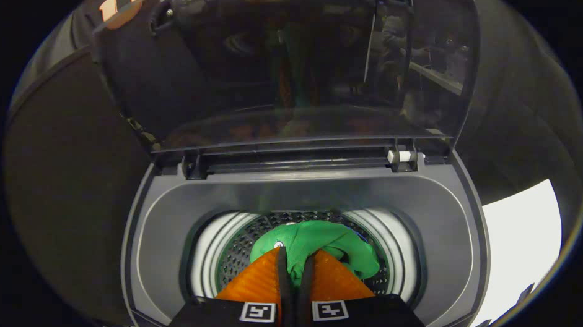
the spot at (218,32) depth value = 122 mm.
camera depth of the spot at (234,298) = 73 mm.
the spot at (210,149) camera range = 213 mm.
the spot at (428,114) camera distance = 163 mm.
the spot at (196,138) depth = 205 mm.
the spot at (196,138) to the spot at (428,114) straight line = 244 mm.
